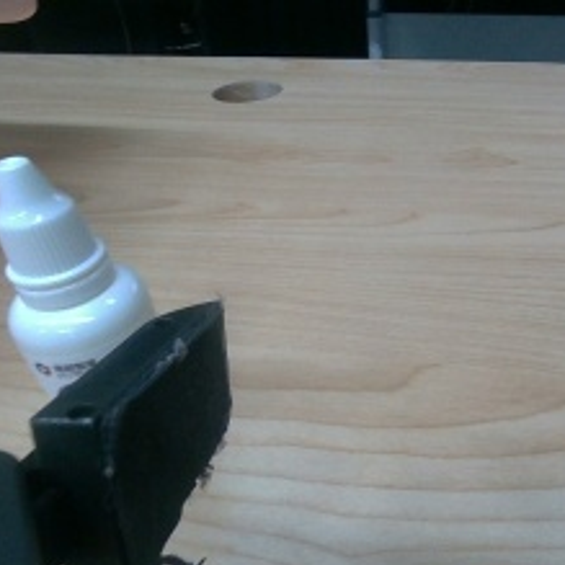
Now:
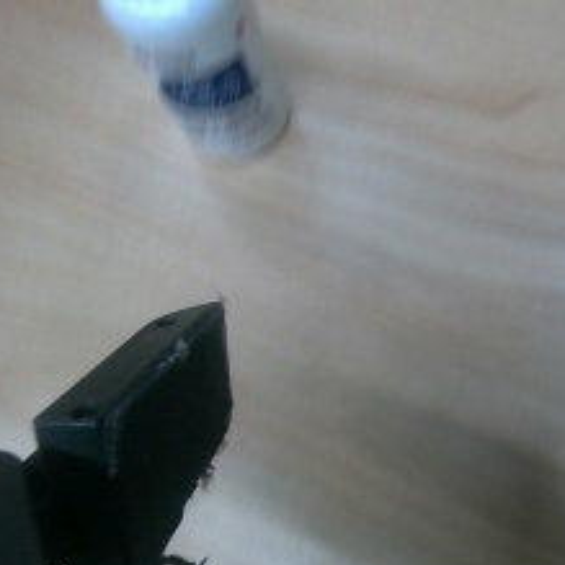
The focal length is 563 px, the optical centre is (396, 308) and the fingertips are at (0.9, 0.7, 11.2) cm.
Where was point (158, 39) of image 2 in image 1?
[60, 353]
